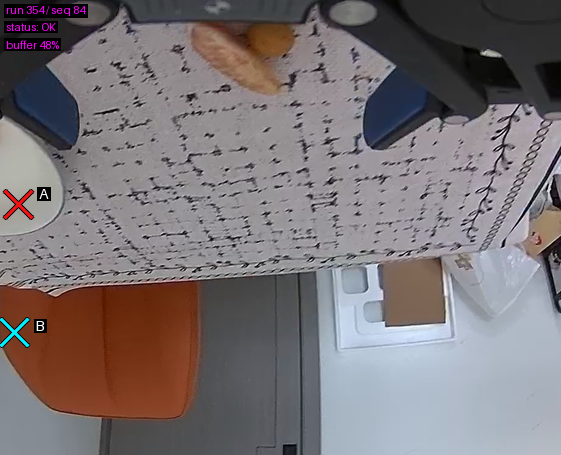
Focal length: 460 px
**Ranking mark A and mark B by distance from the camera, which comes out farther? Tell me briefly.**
Mark B, it's more distant.

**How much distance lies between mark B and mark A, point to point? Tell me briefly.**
roughly 58.1 cm

